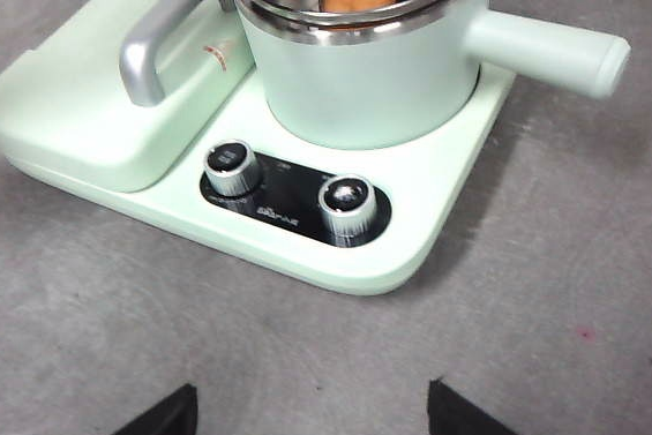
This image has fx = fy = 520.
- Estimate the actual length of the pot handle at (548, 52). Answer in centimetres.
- The span of the pot handle at (548, 52) along its longest direction is 8.3 centimeters.
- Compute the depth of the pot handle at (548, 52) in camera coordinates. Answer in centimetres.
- The pot handle at (548, 52) sits 27.8 centimeters from the camera.
